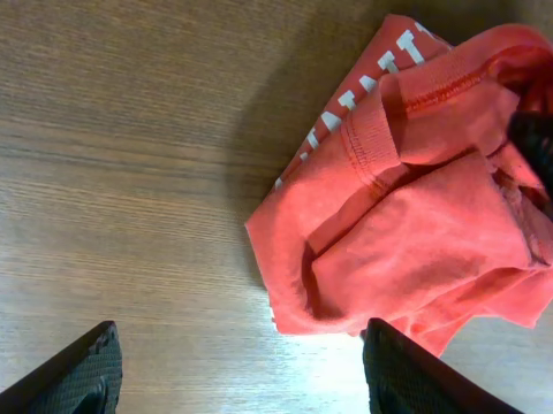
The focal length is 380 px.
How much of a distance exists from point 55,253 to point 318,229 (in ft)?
0.535

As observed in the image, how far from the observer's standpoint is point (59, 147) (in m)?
0.198

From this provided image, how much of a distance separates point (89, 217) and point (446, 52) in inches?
8.72

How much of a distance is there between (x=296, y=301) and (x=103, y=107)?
155 millimetres

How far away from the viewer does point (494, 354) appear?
38.0 cm

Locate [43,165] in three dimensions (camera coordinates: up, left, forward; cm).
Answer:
(2.4, 13.1, 19.9)

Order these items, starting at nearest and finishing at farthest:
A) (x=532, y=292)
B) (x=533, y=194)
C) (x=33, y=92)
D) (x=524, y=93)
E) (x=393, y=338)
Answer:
1. (x=393, y=338)
2. (x=33, y=92)
3. (x=524, y=93)
4. (x=533, y=194)
5. (x=532, y=292)

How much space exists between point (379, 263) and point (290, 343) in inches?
4.79

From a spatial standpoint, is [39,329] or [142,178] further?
[39,329]

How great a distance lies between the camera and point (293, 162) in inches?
9.06

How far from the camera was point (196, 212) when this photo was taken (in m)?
0.236

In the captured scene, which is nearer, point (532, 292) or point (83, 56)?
point (83, 56)

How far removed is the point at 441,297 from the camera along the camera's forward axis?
28.5cm

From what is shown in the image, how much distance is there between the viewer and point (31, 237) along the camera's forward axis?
21.3cm

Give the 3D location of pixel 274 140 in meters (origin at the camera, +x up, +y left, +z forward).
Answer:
(0.041, 0.002, 0.231)

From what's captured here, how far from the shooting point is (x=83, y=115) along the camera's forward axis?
195mm

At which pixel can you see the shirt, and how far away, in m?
[417,231], 0.218 m

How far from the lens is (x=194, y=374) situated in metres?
0.290
